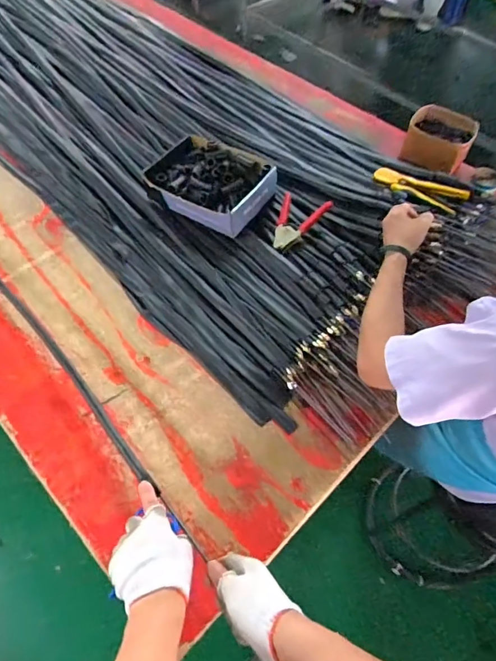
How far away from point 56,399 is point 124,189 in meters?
0.538

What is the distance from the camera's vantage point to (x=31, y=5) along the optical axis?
1.516 metres

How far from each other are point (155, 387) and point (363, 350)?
0.376m

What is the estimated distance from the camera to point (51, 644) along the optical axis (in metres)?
1.179

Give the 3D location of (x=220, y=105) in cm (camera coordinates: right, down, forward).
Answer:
(-7.9, -63.9, 123.7)

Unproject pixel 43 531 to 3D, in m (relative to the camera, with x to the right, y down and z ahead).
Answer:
(-0.598, 0.588, 1.273)

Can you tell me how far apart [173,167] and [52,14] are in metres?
0.992

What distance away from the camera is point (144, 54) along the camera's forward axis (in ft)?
4.536

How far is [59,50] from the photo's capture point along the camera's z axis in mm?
1383

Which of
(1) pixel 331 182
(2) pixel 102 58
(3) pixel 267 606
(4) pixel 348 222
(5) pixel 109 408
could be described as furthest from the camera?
(2) pixel 102 58

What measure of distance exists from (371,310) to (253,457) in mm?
315

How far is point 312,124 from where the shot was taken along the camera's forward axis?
1199 millimetres

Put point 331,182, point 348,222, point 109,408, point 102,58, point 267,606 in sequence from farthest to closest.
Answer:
point 102,58 → point 331,182 → point 348,222 → point 109,408 → point 267,606

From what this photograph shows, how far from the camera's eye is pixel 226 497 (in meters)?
0.692

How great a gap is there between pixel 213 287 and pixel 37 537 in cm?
95.7

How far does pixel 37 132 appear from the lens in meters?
1.190

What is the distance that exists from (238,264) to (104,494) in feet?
1.658

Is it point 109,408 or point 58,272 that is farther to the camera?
point 58,272

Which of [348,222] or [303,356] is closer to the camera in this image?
[303,356]

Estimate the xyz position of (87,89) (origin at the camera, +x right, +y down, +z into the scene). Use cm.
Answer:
(-46.9, -70.6, 127.4)

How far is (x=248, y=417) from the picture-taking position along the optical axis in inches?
29.92

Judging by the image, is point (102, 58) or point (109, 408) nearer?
point (109, 408)

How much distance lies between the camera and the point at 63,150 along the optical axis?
1.150 m
